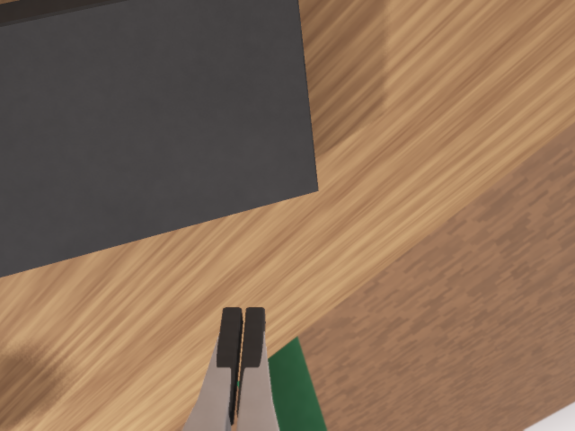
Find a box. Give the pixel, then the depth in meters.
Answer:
(101, 126), 0.162 meters

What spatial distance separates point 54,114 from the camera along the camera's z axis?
6.12 inches

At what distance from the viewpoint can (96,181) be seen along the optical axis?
6.97 inches

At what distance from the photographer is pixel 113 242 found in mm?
200

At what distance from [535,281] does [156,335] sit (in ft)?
7.35

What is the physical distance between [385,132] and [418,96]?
23 millimetres

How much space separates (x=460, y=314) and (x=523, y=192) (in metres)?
0.76

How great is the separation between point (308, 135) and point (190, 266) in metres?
0.11

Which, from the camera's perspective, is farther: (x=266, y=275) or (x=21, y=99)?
(x=266, y=275)

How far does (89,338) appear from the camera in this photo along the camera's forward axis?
10.77 inches

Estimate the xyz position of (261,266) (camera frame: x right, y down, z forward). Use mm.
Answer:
(-15, 31, 270)

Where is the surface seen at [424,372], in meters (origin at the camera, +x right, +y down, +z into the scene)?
(0.770, 0.879, 2.476)

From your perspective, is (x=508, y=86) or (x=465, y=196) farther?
(x=465, y=196)

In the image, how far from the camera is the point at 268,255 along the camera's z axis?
0.27 metres

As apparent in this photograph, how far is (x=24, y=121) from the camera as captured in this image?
15.4 cm

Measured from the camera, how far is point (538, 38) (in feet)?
0.69

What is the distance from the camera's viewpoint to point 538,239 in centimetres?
187.1

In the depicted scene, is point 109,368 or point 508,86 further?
point 109,368
